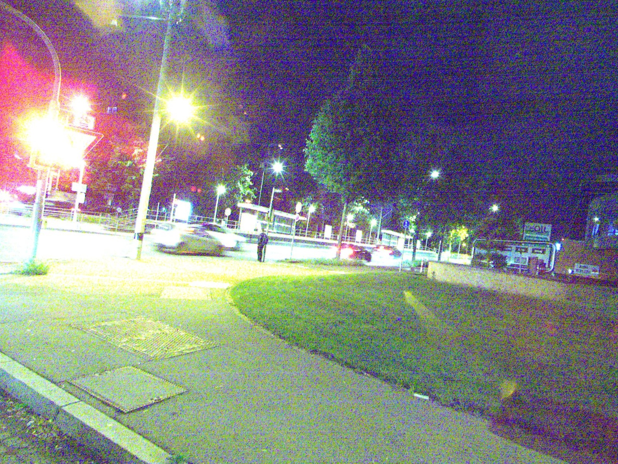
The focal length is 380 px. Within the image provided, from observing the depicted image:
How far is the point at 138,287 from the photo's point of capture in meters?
8.21

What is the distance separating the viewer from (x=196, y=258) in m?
17.5

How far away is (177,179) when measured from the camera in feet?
236

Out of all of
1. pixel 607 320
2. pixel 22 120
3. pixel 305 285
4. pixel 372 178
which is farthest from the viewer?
pixel 22 120

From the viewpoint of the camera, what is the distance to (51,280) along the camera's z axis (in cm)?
815

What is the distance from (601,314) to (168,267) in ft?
37.0

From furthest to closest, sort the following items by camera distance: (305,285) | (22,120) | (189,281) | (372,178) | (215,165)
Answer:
(215,165) → (22,120) → (372,178) → (189,281) → (305,285)

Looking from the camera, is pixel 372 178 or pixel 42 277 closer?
pixel 42 277

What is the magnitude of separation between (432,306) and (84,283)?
275 inches

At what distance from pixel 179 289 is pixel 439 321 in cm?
564

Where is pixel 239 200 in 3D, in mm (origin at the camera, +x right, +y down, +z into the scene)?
(-10101, -4502, 56783)

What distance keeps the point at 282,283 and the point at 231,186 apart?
50.0 metres

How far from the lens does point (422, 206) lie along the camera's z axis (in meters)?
36.9

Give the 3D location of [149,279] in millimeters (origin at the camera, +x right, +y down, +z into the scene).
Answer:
(-3897, 1122, 9579)

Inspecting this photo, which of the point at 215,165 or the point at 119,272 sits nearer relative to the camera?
the point at 119,272

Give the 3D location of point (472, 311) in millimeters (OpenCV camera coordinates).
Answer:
(2650, 1239, 6010)

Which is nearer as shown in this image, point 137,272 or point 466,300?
point 466,300

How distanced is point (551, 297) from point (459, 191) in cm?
3008

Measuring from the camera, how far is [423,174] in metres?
35.9

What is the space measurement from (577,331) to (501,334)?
1.19 meters

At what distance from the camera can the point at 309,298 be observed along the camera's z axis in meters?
7.21

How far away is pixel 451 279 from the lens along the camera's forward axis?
805 cm

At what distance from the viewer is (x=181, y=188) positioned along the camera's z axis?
7247cm
